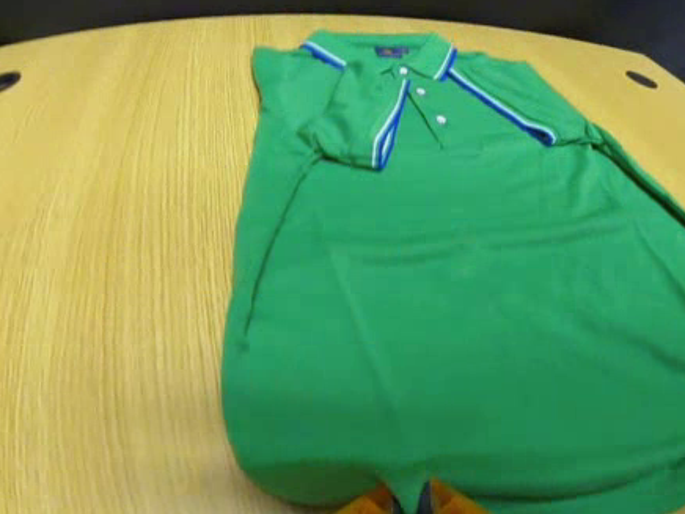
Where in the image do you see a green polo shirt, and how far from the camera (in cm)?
(473, 297), 25.3 cm

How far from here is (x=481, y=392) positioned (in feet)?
0.697

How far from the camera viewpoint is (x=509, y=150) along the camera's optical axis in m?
0.366

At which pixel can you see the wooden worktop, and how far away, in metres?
[18,345], 0.210 metres

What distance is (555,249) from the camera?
286mm

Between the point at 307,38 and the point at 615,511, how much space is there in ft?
1.698

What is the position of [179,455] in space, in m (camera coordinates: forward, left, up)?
(0.184, 0.069, -0.089)

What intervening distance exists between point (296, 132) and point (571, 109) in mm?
270

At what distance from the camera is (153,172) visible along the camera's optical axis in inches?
12.25

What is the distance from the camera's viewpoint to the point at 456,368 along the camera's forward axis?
221mm

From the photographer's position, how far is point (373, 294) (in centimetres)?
25.0

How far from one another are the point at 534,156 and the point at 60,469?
383 mm

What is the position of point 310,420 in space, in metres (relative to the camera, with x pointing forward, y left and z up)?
(0.199, 0.015, -0.076)

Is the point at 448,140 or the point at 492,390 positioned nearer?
the point at 492,390

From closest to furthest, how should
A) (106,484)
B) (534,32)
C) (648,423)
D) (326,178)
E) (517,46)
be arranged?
1. (106,484)
2. (648,423)
3. (326,178)
4. (517,46)
5. (534,32)

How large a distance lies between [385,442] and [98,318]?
15.3 cm

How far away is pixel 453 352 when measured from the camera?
0.744 ft

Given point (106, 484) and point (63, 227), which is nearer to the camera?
point (106, 484)

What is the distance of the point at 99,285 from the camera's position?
0.792ft
